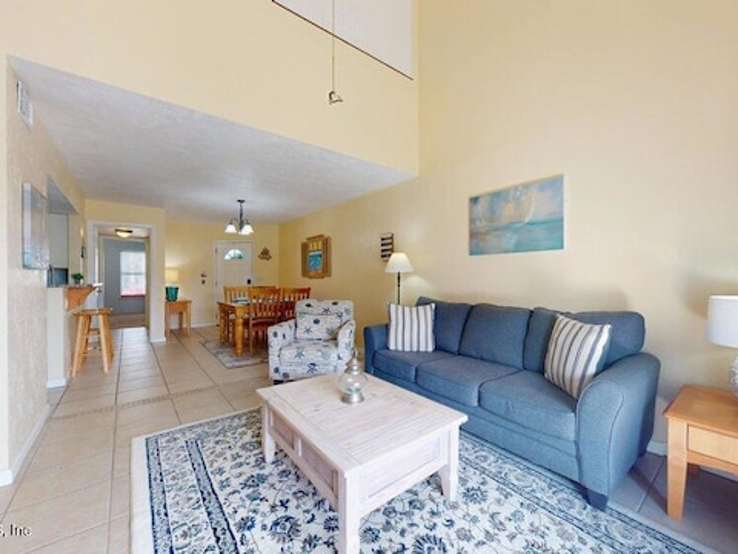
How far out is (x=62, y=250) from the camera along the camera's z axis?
4367mm

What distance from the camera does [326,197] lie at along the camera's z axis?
5.03 meters

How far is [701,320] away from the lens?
6.42 feet

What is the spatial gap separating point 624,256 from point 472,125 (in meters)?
1.83

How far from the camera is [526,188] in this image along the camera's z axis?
283 cm

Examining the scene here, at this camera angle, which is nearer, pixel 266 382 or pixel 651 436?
pixel 651 436

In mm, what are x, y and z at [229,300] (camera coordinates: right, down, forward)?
(-2156, 374, 5362)

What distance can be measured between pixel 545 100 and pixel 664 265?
1.56 m

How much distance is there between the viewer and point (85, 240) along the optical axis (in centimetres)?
520

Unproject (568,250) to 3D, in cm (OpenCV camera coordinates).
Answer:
(158, -21, 259)

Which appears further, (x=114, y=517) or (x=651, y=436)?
(x=651, y=436)

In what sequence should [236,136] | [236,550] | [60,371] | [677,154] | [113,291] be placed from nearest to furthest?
[236,550] → [677,154] → [236,136] → [60,371] → [113,291]

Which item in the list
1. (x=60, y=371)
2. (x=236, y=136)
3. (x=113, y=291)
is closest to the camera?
(x=236, y=136)

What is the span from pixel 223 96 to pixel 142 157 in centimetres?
144

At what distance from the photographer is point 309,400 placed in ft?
6.17

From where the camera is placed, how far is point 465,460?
2.01m

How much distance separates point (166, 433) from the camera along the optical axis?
2.41m

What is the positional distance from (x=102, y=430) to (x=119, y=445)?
36 cm

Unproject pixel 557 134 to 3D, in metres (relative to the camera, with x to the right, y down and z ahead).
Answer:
(1.50, -1.13, 2.61)

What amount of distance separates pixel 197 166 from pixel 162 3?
1582 mm

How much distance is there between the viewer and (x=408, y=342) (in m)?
2.99

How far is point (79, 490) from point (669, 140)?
13.0ft

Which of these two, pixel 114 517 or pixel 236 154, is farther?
pixel 236 154
